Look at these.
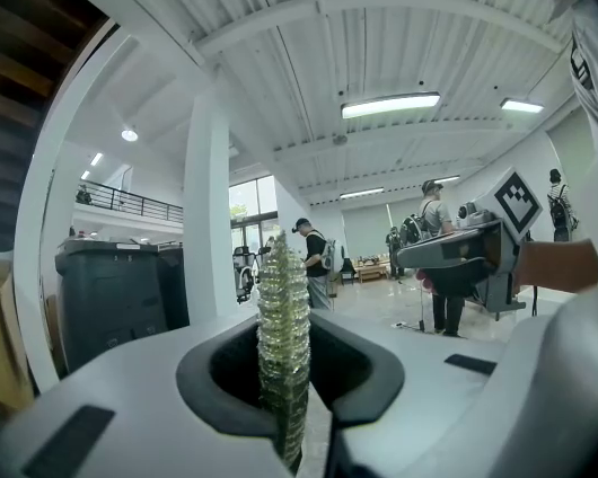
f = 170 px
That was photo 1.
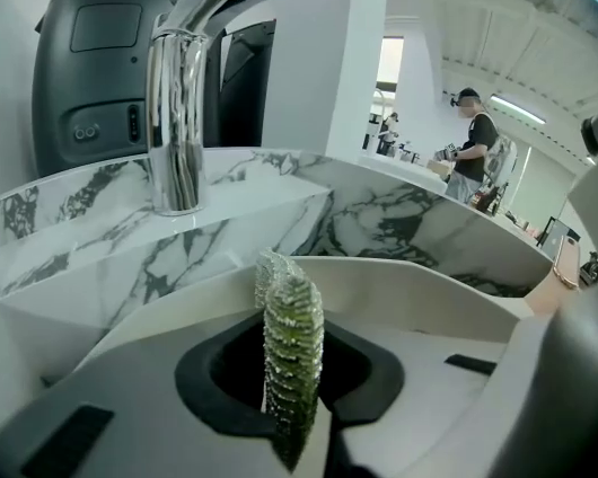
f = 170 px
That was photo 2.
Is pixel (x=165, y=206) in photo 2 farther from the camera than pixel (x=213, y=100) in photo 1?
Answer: nope
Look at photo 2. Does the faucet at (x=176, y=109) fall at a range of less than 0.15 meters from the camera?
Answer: yep
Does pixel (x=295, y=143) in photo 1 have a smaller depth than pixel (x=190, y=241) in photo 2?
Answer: nope
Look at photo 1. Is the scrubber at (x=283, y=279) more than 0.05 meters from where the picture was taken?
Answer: yep
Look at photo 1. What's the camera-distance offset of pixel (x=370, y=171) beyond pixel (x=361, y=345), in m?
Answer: 3.96 meters
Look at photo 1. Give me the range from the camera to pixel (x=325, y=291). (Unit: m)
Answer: 2.47 meters
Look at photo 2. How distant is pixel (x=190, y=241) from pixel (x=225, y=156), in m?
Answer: 0.13 meters
